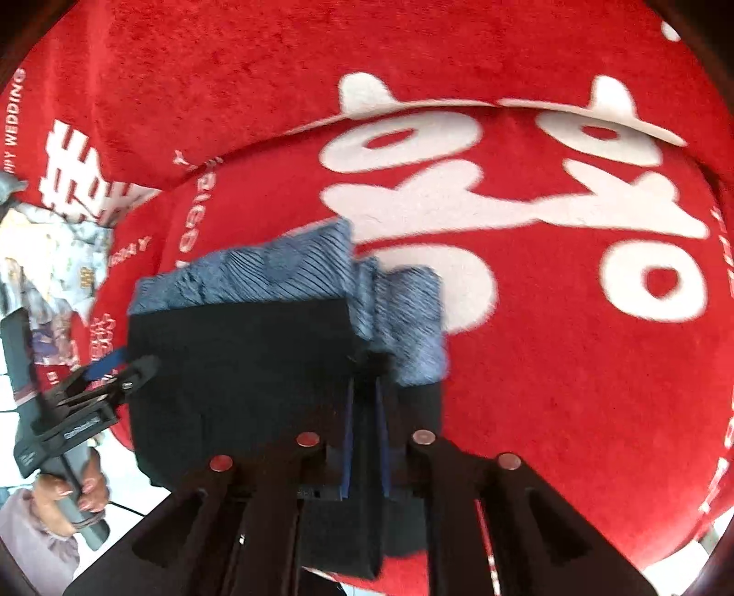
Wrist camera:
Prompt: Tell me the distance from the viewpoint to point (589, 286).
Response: 0.141 metres

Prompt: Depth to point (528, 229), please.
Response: 0.163 metres

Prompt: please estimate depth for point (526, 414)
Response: 0.147 metres

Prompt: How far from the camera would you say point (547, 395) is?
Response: 0.143 metres

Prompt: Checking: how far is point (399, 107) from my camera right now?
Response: 0.180 metres

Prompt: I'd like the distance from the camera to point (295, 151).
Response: 0.252 metres

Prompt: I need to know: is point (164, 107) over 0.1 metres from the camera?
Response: Yes

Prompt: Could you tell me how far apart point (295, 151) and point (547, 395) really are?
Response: 0.306 metres

